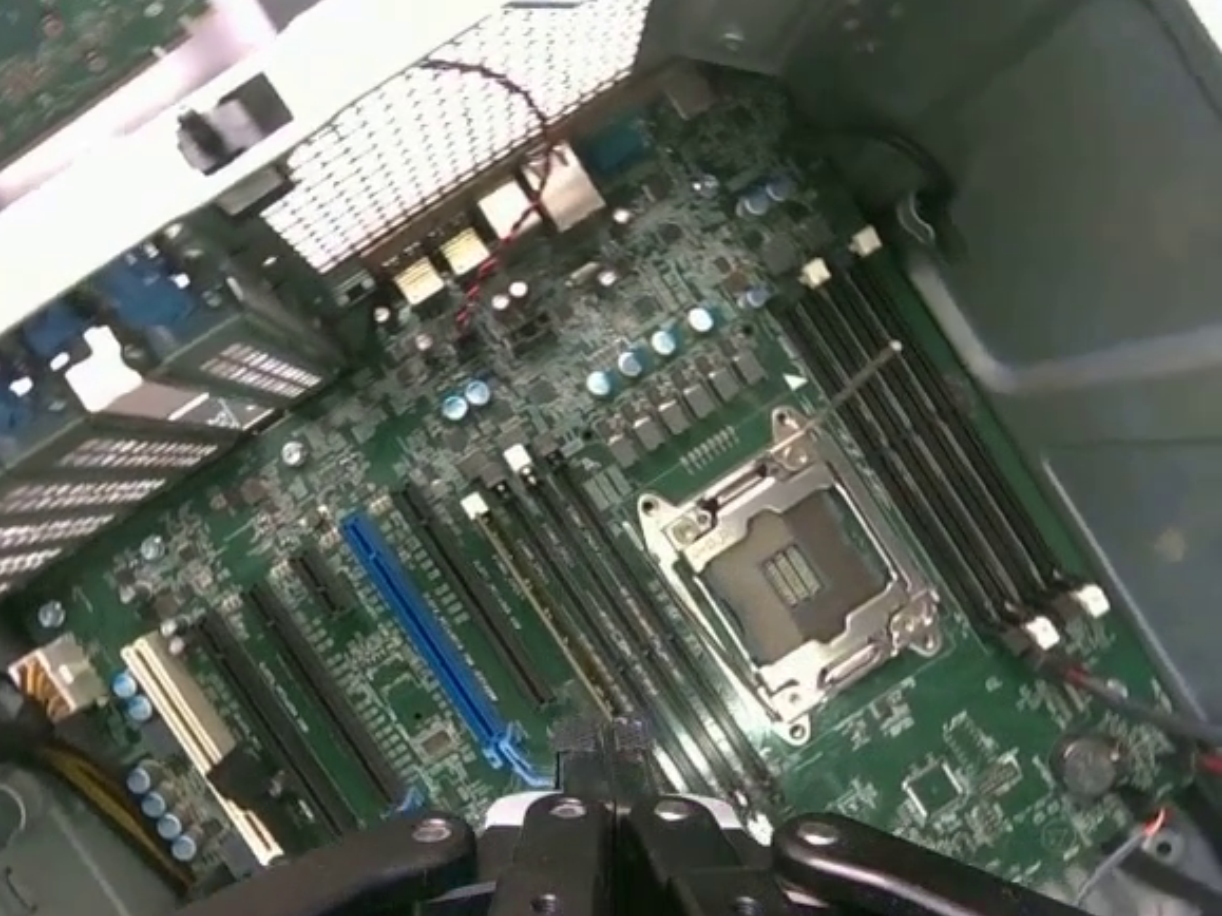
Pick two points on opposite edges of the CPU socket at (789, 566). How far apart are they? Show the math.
Actual size: about 8.4 cm
Edge pixels: (727, 475), (863, 674)
Size in the image = sqrt((863 - 727)^2 + (674 - 475)^2) = 241 px
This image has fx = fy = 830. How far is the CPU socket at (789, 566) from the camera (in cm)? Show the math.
Depth = focal length * actual size / size in the image = 830 * 8.4 / 241 = 28.9 cm
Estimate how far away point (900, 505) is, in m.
0.291
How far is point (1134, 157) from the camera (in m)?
0.189
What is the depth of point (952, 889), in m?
0.086
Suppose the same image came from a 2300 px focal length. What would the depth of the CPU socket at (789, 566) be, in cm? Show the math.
Depth = focal length * actual size / size in the image = 2300 * 8.4 / 241 = 80.2 cm
